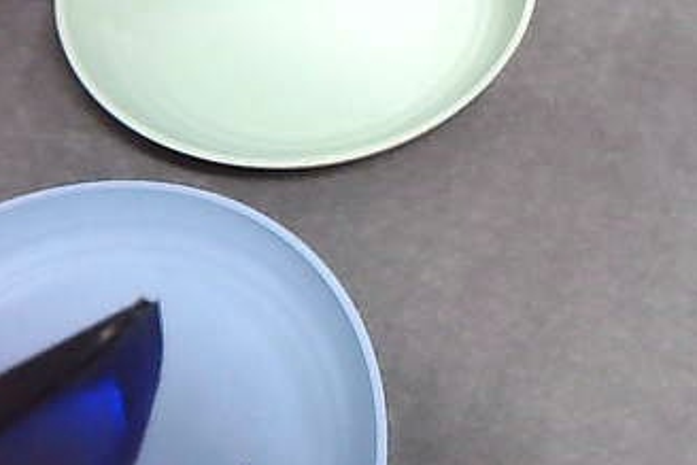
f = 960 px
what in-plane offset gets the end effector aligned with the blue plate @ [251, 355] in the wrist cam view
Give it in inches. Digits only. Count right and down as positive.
-3.2, 4.7
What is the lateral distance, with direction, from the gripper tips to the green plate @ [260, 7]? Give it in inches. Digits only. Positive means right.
-3.9
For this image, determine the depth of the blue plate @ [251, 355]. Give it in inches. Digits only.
13.2
